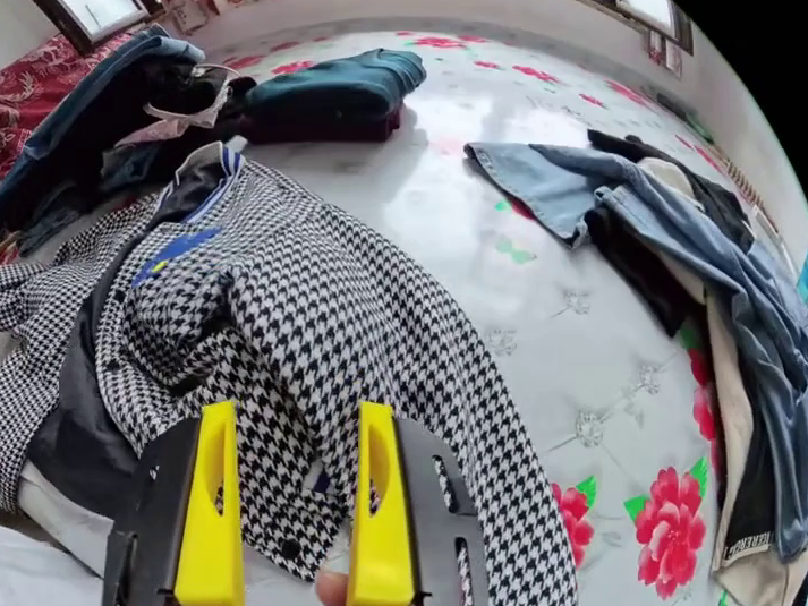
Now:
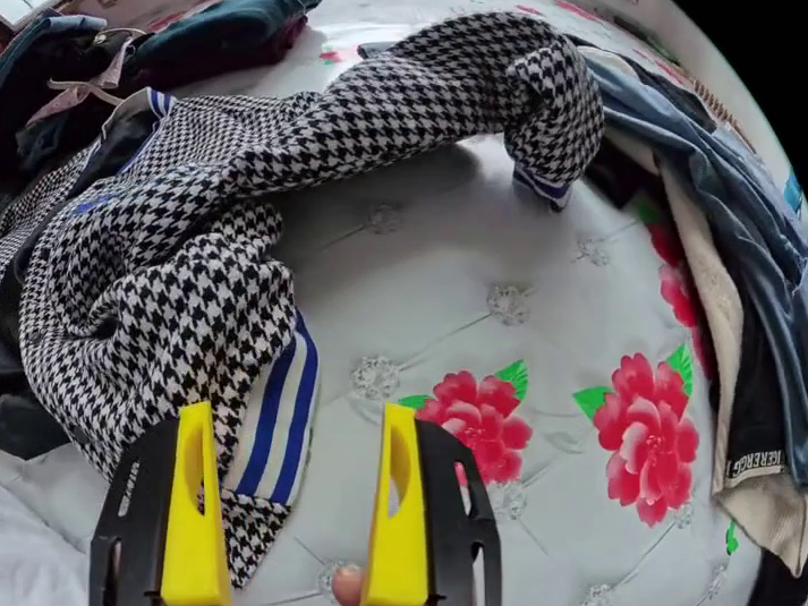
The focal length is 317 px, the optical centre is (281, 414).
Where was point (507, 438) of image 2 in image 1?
[577, 537]
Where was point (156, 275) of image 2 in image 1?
moved
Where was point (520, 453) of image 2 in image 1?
[584, 548]
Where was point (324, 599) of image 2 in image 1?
out of view
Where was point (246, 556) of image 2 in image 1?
hidden
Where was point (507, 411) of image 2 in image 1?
[579, 516]
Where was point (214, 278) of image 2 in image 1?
moved
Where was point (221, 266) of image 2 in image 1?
moved
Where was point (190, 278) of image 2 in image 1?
moved
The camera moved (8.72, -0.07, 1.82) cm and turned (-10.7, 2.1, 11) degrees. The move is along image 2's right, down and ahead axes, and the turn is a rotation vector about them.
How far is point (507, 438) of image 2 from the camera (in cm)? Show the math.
Same point in image 1: (577, 537)
Lens distortion: too large to triangulate
Estimated depth ≈ 16.5 cm
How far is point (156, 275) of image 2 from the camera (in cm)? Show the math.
Same point in image 1: it moved, so can't triangulate
Estimated depth ≈ 16.2 cm
